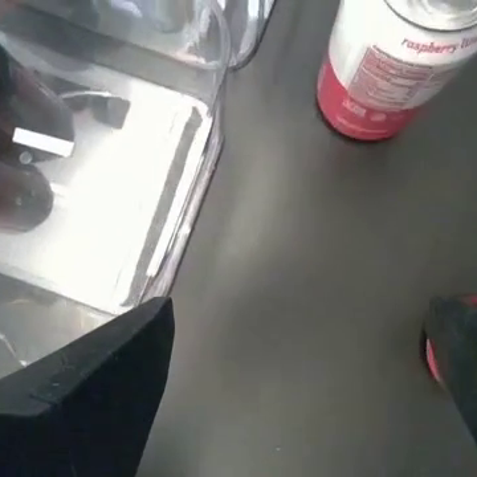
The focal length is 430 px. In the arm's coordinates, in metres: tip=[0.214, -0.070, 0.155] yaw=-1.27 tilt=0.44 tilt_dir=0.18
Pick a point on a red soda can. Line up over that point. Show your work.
Red soda can: at (406, 41)
Going straight down, the gripper lands at: (266, 297)
Gap right in the image ≈ 0.048 m
Gap up in the image ≈ 0.103 m
Image right, in the arm's axes = (cos(yaw), sin(yaw)) = (cos(-1.27), sin(-1.27)) = (0.296, -0.955)
Image up, in the arm's axes = (-sin(yaw), cos(yaw)) = (0.955, 0.296)
Move = gap right × image right + gap up × image up = 0.048 × (0.296, -0.955) + 0.103 × (0.955, 0.296) = (0.113, -0.015) m
Target = tip + move = (0.214, -0.070) + (0.113, -0.015) = (0.327, -0.085) m
Length of the move = √(0.113² + (-0.015)²) = 0.114 m
Lined up before moving (within 0.02 m)? 0.114 ≥ 0.02, so no
